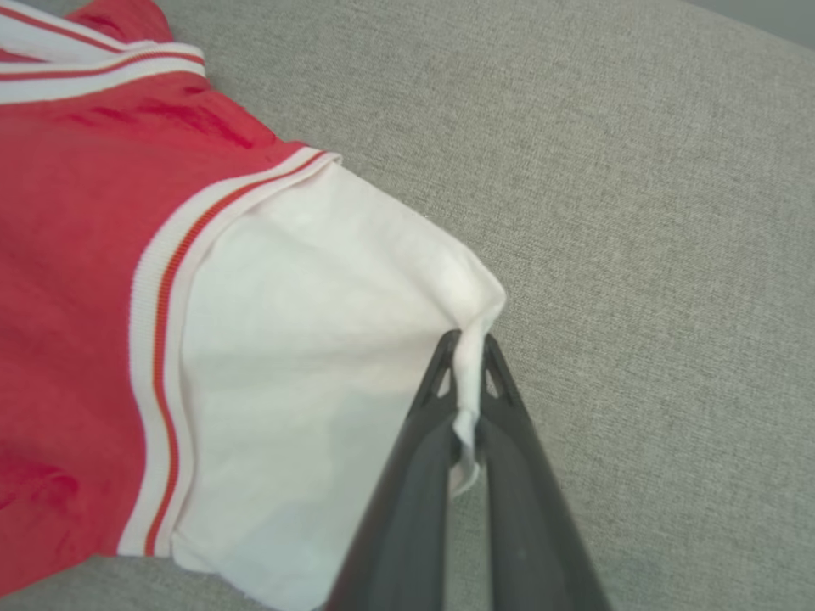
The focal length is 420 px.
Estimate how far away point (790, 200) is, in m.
0.185
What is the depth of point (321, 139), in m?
0.169
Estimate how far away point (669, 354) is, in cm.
16.1
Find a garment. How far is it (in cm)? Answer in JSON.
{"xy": [103, 181], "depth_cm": 12.7}
